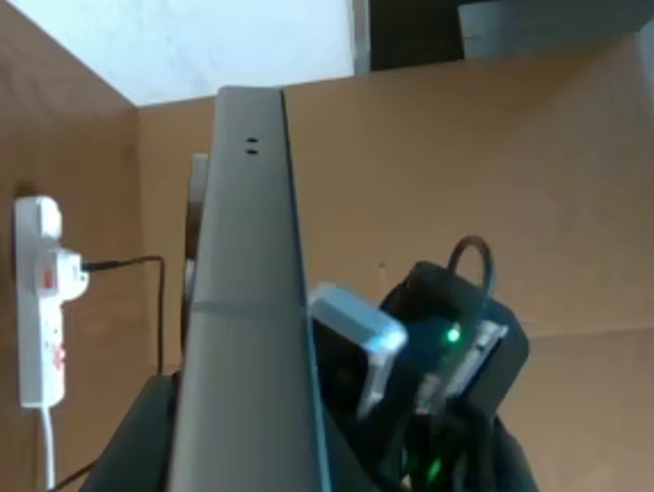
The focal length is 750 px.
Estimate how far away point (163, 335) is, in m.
1.142
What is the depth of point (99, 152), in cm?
103.2
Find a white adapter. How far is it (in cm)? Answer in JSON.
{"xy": [51, 278], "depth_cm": 71.4}
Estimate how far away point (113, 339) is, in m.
0.983
